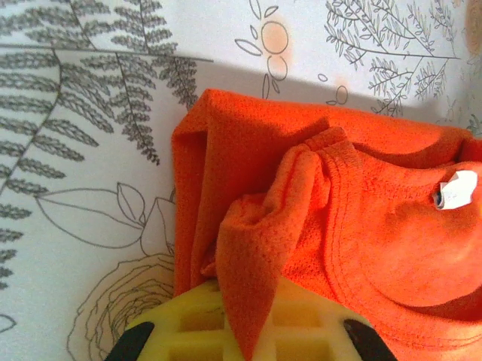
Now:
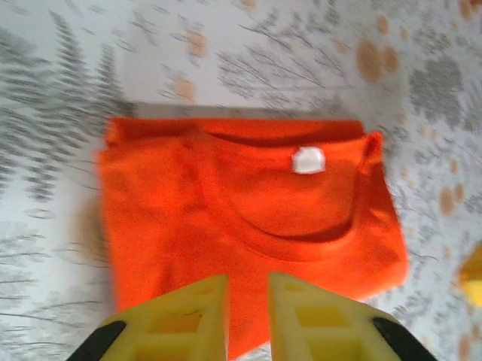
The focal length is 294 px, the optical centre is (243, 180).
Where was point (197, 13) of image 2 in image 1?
out of view
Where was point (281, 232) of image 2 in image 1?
[415, 297]
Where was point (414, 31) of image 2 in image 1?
out of view
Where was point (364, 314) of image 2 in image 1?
on the gripper
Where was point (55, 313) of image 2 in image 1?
out of view
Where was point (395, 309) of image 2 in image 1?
hidden
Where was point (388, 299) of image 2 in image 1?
hidden
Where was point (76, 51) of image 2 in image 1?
out of view
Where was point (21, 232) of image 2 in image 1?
out of view
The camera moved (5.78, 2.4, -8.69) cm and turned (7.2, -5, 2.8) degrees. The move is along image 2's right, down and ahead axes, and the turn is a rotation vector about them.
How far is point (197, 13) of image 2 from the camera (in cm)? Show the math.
In image 1: out of view, so can't triangulate
Depth ≈ 20.1 cm
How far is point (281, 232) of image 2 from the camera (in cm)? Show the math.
In image 1: (415, 297)
Lens distortion: small
With the camera's turn undone = (415, 297) rotated by (-7.2, 5, -2.8) degrees = (471, 341)
Parallax in x = 471 - 281 = 190 px
Pixels from centre = 471 - 243 = 228 px
Depth = (focal length * move right - pixels from centre * move ahead) / parallax = (294 * 5.78 - 228 * (-8.69)) / 190 = (1699.32 - (-1981.32)) / 190 = 3680.64 / 190 = 19.4 cm
